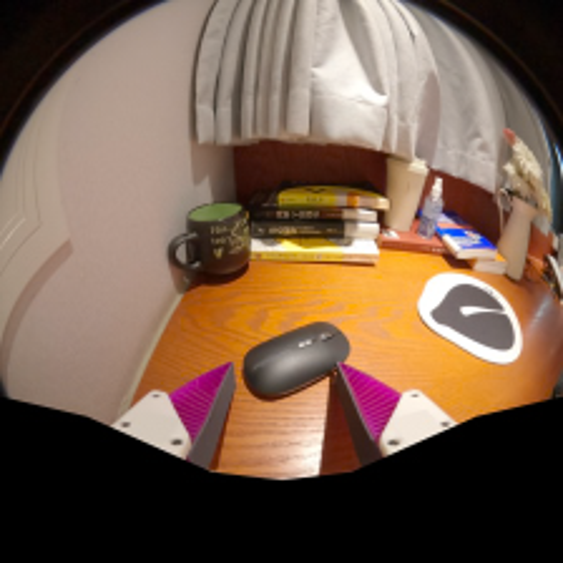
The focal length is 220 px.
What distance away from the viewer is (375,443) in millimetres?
62

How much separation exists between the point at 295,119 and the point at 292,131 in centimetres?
1.9

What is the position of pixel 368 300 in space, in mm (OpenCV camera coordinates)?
(117, 27, 283)

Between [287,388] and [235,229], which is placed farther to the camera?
[235,229]

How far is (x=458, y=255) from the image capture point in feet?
1.065

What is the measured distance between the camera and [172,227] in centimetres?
26.3

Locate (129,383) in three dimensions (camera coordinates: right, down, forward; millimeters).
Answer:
(-163, 110, 172)

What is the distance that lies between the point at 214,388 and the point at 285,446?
0.291ft

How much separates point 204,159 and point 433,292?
0.442 meters

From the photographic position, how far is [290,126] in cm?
23.6

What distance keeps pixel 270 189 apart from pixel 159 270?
34.1 centimetres

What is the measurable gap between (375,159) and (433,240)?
0.756 feet

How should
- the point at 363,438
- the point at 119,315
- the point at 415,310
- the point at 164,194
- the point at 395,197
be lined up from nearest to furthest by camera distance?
the point at 363,438, the point at 119,315, the point at 164,194, the point at 415,310, the point at 395,197

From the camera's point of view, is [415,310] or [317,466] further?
[415,310]

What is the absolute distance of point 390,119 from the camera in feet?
0.763

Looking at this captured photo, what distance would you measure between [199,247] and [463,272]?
1.593ft

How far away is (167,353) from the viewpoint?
21.8 centimetres

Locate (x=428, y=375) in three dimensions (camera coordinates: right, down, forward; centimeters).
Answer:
(16.0, 10.4, 18.2)

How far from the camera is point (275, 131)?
10.07 inches

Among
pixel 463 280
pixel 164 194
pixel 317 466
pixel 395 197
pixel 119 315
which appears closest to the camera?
pixel 317 466

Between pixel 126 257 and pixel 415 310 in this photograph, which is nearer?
pixel 126 257

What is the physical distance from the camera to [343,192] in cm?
38.5

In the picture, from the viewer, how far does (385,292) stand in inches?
11.63
